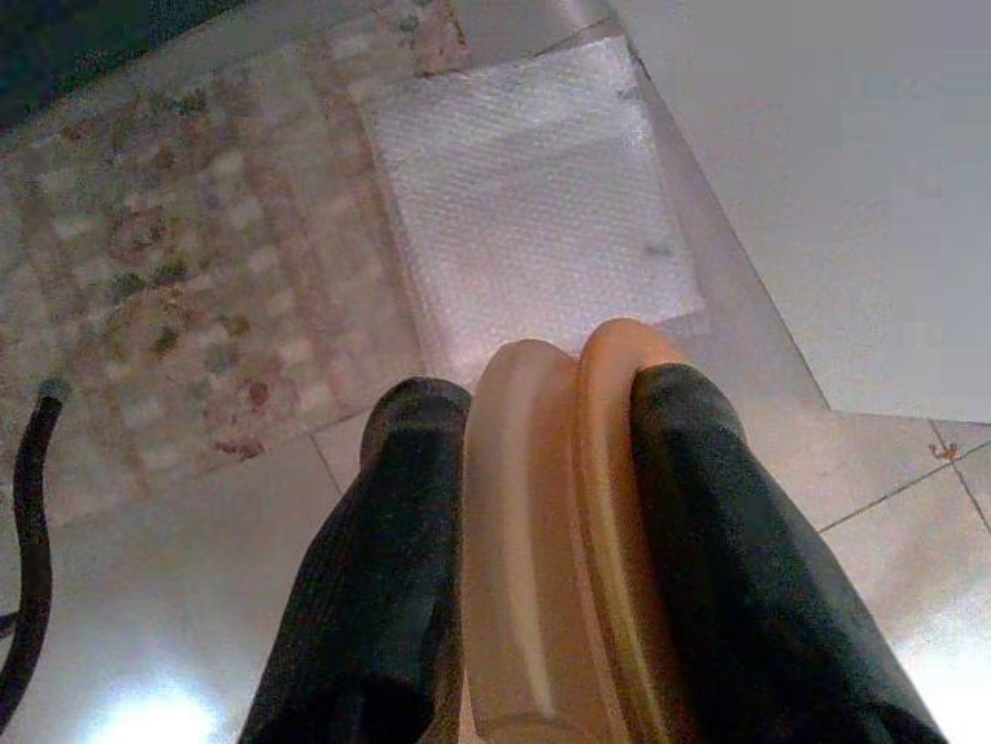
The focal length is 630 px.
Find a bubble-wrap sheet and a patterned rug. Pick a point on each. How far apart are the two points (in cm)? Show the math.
Bubble-wrap sheet: at (527, 203), depth ≈ 64.8 cm
Patterned rug: at (186, 281), depth ≈ 65.7 cm
Gap in the image plane ≈ 36.8 cm
Depth gap = 65.7 - 64.8 = 0.9 cm
Total distance = √(gap in the image plane² + depth gap²) = √(36.8² + 0.9²) = 36.8 cm
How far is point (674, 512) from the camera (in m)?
0.064
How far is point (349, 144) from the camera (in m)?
0.656
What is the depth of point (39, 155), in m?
0.662
